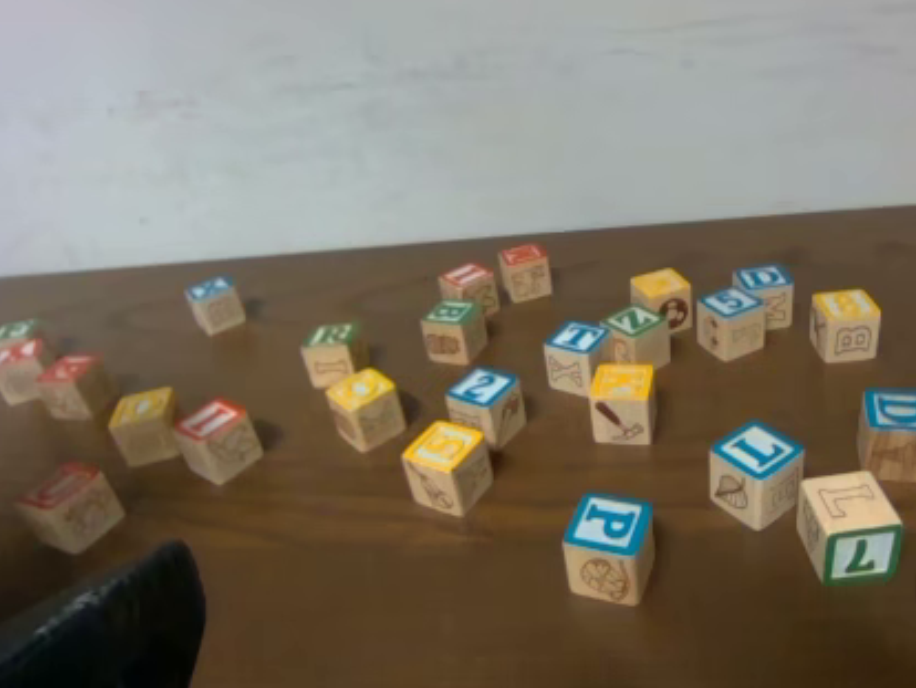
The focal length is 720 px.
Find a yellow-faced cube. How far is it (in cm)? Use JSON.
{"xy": [448, 456], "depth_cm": 33.6}
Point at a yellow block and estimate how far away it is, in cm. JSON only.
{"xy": [370, 383], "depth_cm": 39.6}
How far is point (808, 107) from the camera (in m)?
0.559
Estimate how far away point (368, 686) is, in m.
0.273
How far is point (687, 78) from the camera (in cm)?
55.5
